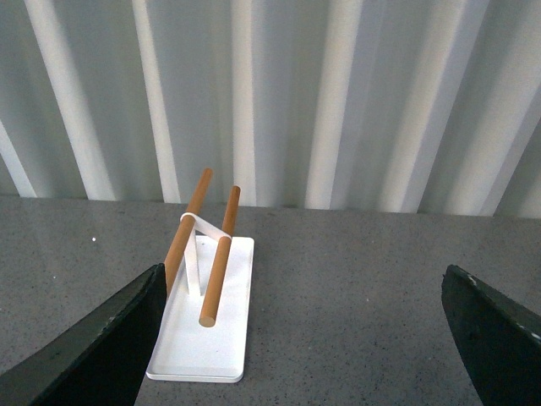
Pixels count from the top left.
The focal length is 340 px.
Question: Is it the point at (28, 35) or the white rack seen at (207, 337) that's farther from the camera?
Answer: The point at (28, 35).

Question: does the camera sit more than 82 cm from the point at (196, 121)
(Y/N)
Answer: N.

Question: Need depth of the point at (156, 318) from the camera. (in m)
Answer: About 0.092 m.

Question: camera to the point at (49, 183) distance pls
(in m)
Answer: About 0.689 m.

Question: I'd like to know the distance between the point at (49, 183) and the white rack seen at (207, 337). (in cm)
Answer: About 51.2 cm.

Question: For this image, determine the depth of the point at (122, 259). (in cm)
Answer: About 53.3 cm.

